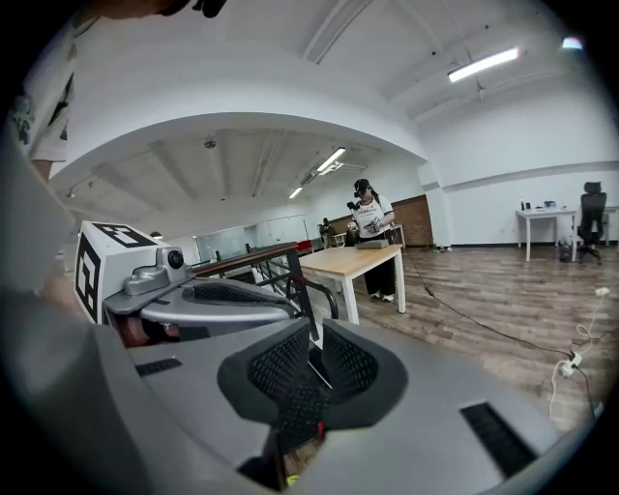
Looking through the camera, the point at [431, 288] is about 1.62 m away.
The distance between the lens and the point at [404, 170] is 3.28 m.
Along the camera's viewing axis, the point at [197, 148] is 2.50 m out.
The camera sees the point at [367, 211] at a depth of 1.60 m.
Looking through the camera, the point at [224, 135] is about 2.41 m away.
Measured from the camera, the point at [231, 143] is 2.74 m away.
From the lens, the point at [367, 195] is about 1.56 m away.
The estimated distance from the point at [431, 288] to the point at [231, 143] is 4.79 m.
